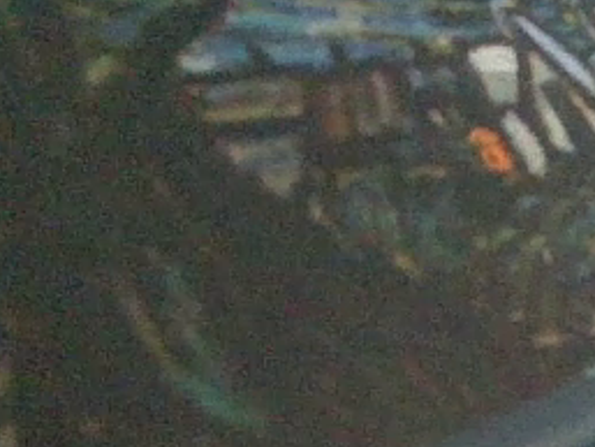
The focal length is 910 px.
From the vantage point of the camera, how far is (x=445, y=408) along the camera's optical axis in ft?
0.216

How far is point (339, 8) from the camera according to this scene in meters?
0.076

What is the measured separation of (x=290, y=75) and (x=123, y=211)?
0.018 m

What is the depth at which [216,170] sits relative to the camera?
0.216ft

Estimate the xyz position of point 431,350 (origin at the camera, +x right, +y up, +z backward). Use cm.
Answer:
(1.0, -1.0, -6.7)

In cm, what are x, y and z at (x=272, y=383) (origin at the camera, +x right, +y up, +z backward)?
(-0.2, -1.1, -6.1)

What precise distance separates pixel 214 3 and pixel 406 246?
2.3 centimetres

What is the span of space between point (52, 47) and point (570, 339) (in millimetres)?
45

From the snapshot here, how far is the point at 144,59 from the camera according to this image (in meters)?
0.067

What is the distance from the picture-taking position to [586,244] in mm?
77

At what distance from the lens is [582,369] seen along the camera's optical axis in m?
0.072

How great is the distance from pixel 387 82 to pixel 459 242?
1.4cm

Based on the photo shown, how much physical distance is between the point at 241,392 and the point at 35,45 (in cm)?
2.7

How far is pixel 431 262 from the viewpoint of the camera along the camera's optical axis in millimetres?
70

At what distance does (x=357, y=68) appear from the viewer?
0.244ft

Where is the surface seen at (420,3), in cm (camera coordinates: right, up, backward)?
(1.1, 1.9, -8.0)

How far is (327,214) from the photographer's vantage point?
6.8cm

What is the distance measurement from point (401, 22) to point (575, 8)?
21 millimetres
